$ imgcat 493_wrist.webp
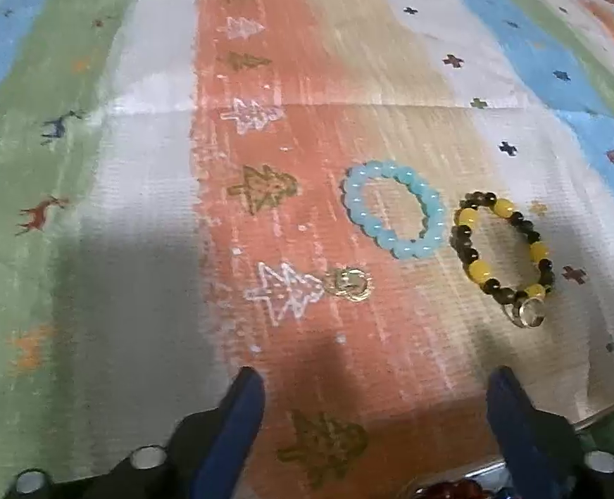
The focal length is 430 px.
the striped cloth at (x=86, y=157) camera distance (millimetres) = 258
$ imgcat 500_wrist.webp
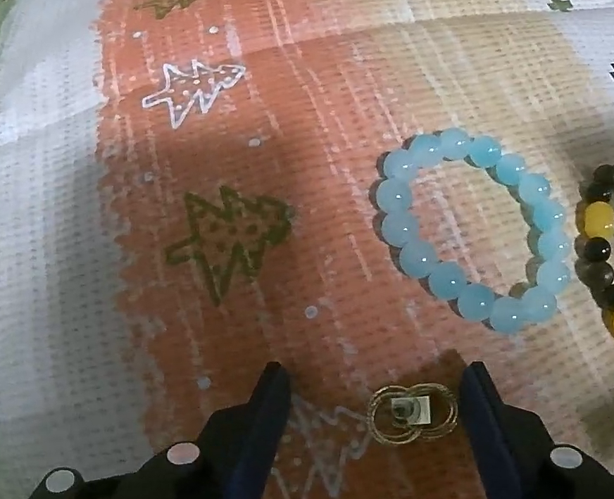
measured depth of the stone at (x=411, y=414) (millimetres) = 114
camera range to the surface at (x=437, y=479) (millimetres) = 106
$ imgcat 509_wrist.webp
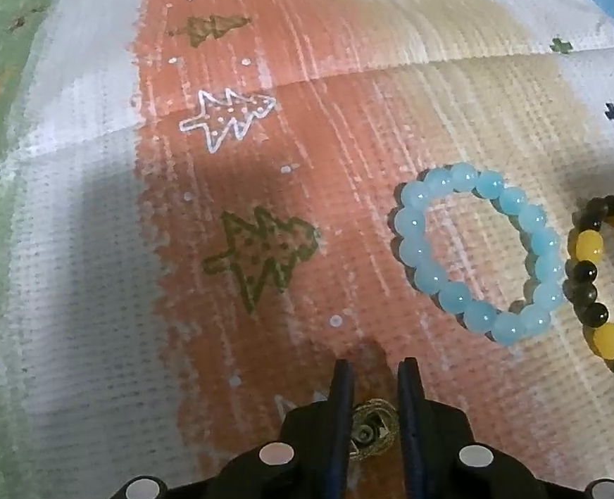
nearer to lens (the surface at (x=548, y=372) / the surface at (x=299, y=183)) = surface at (x=548, y=372)
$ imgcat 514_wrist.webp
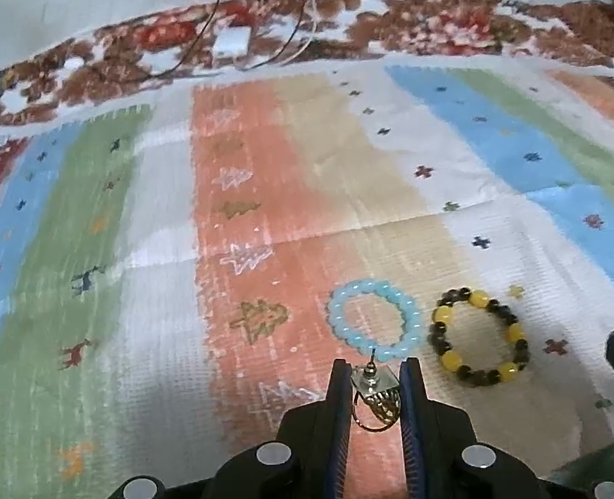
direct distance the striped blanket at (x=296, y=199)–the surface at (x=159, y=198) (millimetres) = 144
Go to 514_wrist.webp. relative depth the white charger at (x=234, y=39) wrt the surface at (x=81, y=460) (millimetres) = 592
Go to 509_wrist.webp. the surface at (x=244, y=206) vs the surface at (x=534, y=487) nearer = surface at (x=534, y=487)
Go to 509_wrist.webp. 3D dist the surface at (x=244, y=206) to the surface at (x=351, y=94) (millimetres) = 72
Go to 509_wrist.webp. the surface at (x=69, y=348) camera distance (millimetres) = 141
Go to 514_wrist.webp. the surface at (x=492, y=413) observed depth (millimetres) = 232
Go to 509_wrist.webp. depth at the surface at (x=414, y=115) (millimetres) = 181
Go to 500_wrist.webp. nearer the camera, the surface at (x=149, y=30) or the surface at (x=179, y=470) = surface at (x=179, y=470)
